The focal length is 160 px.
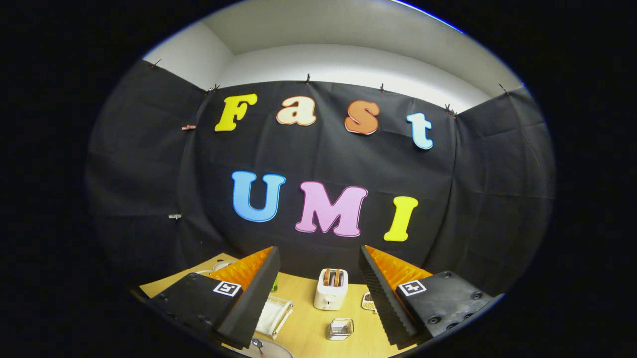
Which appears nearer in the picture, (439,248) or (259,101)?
(439,248)

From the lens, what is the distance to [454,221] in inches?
29.29

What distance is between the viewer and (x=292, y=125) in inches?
34.83

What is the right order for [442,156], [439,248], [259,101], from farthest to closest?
1. [259,101]
2. [442,156]
3. [439,248]

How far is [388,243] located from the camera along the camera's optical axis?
0.813 metres

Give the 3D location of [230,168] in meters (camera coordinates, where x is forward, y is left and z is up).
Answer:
(0.884, 0.564, 0.117)

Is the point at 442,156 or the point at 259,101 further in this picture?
the point at 259,101

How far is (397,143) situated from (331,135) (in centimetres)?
39.2

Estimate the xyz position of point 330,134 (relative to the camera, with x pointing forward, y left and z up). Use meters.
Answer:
(0.867, -0.044, 0.329)

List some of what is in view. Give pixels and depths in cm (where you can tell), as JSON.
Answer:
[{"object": "wooden table", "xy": [308, 333]}, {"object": "white toaster", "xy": [330, 289], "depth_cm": 50.0}, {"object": "small square metal dish", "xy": [340, 328]}, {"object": "round pale plate", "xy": [276, 350]}, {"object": "white wire dish rack", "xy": [274, 314]}, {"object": "round mat", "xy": [369, 302], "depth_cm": 53.9}]

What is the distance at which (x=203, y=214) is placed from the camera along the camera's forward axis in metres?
0.905

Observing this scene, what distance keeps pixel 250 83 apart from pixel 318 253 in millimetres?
1448

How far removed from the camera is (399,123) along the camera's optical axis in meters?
0.861

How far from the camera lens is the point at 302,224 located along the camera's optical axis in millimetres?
835

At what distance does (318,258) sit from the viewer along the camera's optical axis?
821mm

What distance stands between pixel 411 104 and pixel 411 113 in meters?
0.089

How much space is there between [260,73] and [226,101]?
434mm

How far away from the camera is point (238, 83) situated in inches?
39.91
